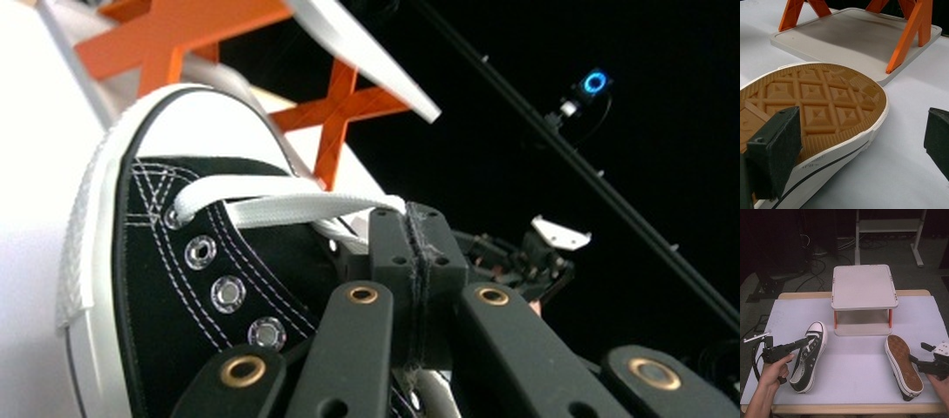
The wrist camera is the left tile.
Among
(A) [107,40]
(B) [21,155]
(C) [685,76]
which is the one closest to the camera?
(B) [21,155]

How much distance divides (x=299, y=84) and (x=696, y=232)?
5.013 ft

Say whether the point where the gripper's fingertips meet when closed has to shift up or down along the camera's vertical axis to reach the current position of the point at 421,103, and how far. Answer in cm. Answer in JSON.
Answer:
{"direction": "up", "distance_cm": 10.7}

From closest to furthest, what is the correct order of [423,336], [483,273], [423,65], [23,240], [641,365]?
[641,365] < [423,336] < [23,240] < [483,273] < [423,65]

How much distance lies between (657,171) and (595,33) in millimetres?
483

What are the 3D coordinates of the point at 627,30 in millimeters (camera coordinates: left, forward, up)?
(-811, 1184, 565)

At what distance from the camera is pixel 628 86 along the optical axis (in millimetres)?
1191

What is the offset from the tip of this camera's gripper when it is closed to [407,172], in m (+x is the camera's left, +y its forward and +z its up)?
(-0.137, 1.376, 0.149)

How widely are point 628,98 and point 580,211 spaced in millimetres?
386

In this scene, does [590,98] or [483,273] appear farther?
[590,98]

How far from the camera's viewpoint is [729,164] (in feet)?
3.600

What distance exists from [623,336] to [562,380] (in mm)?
1484

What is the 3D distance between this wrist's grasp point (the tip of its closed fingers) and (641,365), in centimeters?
6.8

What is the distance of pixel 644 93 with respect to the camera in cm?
117.5

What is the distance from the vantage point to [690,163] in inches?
44.70

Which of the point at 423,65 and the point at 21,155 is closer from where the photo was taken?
the point at 21,155

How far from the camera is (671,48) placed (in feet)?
3.743

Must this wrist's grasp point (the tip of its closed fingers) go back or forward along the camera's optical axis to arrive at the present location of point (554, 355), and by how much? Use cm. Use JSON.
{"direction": "back", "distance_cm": 5.7}

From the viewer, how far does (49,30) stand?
0.308 metres

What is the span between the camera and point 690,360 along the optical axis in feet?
3.792

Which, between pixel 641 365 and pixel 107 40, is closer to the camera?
pixel 641 365

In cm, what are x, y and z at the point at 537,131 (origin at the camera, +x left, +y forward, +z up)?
(-57.2, 129.8, 26.8)

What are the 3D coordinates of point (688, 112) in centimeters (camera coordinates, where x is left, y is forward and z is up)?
(-95.9, 113.2, 29.3)

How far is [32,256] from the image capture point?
183 millimetres

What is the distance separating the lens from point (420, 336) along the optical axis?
8.6cm

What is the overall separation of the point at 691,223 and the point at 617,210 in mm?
207

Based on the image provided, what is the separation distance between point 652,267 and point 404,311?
1.407 metres
